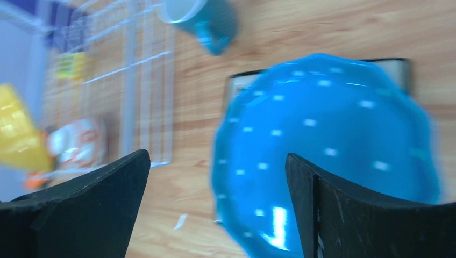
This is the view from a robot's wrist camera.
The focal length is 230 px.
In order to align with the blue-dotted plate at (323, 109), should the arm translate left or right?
right
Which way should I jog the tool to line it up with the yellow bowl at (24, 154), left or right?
left
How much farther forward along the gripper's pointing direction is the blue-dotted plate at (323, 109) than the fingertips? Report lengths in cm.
6.5 cm
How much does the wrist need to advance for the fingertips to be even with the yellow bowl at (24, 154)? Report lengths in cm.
6.3 cm
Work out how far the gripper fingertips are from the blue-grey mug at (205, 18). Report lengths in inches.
8.2 in
